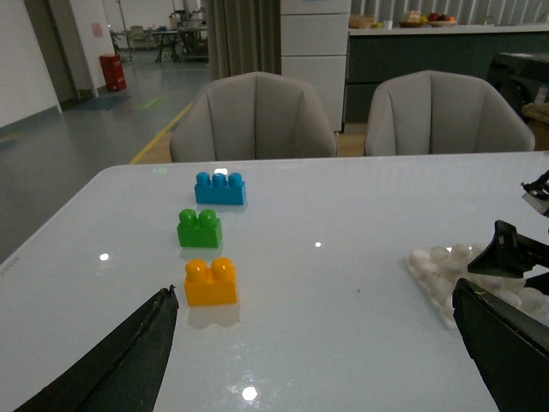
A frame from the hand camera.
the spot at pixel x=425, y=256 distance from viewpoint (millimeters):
479
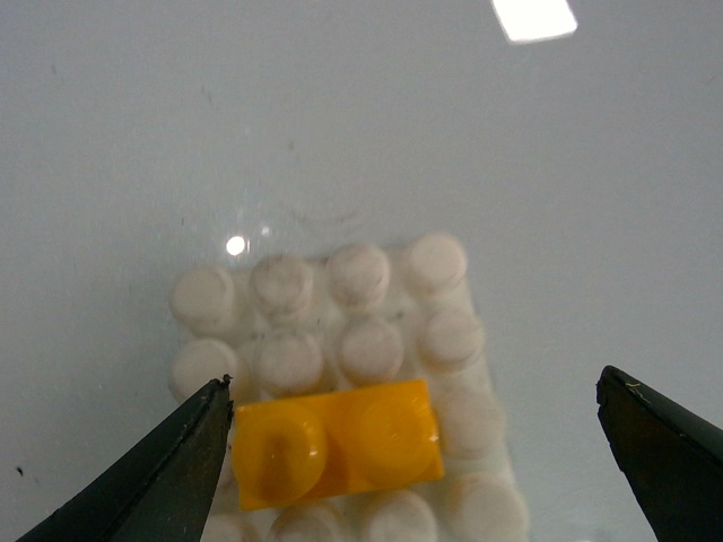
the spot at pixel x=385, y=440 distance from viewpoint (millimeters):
128
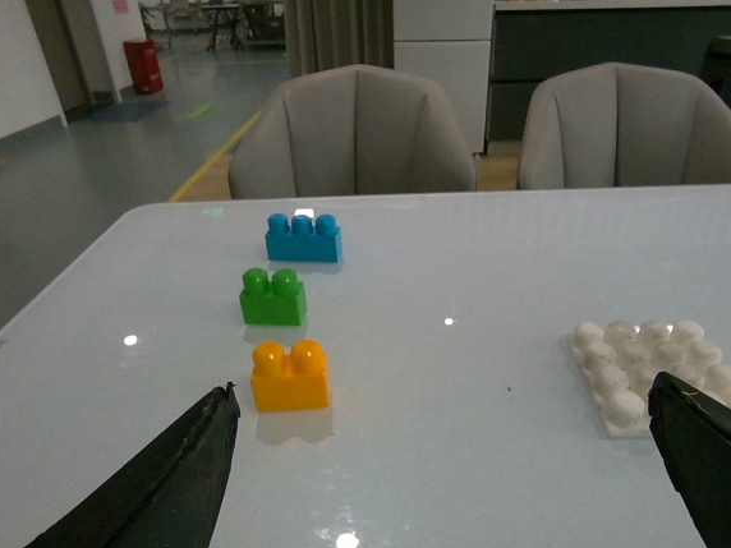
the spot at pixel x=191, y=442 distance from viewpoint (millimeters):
82
